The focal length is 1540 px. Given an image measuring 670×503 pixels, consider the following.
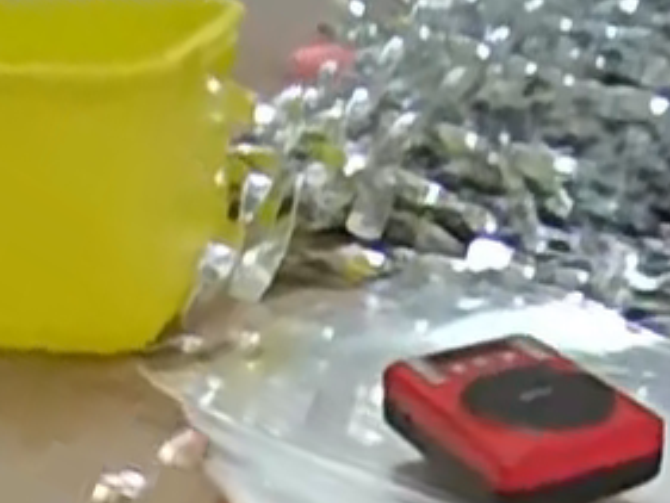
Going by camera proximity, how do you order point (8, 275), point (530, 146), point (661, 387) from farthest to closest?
1. point (530, 146)
2. point (8, 275)
3. point (661, 387)

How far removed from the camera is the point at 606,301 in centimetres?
98.2

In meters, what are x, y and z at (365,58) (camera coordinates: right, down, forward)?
(0.024, -0.149, 1.199)

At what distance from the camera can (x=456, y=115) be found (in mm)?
1143

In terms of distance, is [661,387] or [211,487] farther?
[661,387]

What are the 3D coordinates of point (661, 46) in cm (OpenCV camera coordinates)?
(24.8, -15.6, 116.7)

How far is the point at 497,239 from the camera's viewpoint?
3.447 feet

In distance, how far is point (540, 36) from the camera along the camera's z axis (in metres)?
1.13

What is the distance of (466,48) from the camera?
1.12 metres

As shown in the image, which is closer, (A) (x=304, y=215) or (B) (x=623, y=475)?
(B) (x=623, y=475)

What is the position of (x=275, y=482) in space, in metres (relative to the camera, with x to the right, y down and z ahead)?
(-0.029, 0.114, 0.758)

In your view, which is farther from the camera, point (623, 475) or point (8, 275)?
point (8, 275)

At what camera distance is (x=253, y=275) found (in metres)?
1.03

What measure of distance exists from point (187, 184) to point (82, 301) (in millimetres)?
106

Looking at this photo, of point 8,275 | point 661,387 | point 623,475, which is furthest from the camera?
point 8,275

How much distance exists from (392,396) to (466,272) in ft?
0.89

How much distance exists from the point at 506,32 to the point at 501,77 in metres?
0.04

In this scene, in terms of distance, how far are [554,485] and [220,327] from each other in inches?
13.65

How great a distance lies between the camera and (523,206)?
1.09 meters

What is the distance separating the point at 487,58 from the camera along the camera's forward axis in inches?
43.29

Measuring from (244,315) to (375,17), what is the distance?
0.33 metres

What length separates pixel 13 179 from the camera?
2.979 ft

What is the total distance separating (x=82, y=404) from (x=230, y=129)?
322mm
